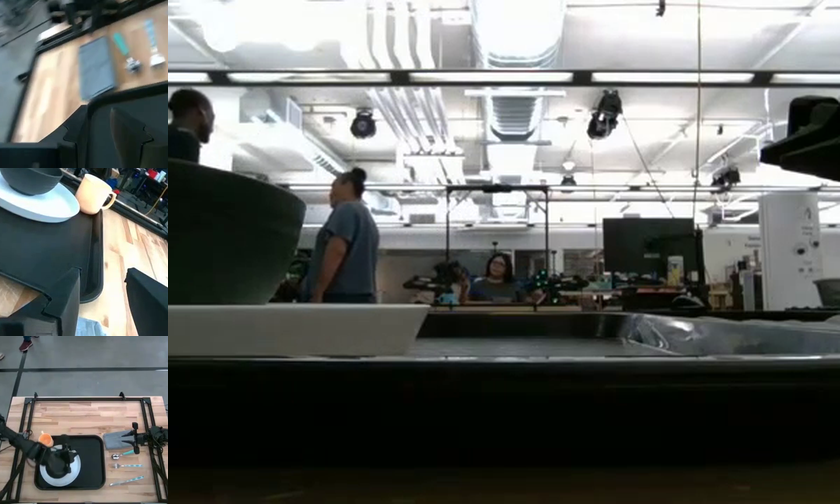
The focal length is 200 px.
Input: For this image, determine the depth of the white plate at pixel (26, 197).
[1] 17.9 in
[2] 3.0 in
[3] 5.4 in
[4] 9.8 in
Output: [1]
Input: need distance the white plate at pixel (26, 197) to the dark bowl at pixel (29, 169)
[1] 3.2 in
[2] 12.3 in
[3] 24.0 in
[4] 6.3 in
Output: [1]
Input: Quick one: the dark bowl at pixel (29, 169) or the spot at pixel (2, 179), which is farther out from the camera?
[1] the dark bowl at pixel (29, 169)
[2] the spot at pixel (2, 179)
Output: [2]
Input: Need the closer of the spot at pixel (10, 230) and the spot at pixel (134, 241) to the camera.
[1] the spot at pixel (10, 230)
[2] the spot at pixel (134, 241)
Output: [1]
Input: Give me the direct distance from the spot at pixel (2, 179) to the spot at pixel (122, 310).
[1] 8.2 in
[2] 15.6 in
Output: [2]
